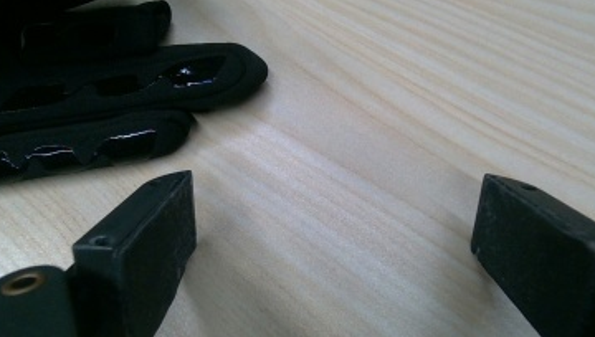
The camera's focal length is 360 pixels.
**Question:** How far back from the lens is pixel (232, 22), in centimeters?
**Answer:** 14.7 cm

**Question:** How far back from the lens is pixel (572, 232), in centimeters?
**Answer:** 6.3 cm

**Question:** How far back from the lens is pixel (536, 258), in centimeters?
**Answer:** 6.9 cm

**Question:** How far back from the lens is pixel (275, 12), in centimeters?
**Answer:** 15.0 cm

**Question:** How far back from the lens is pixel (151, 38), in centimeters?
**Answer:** 12.9 cm

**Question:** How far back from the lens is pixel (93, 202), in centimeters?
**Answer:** 11.0 cm

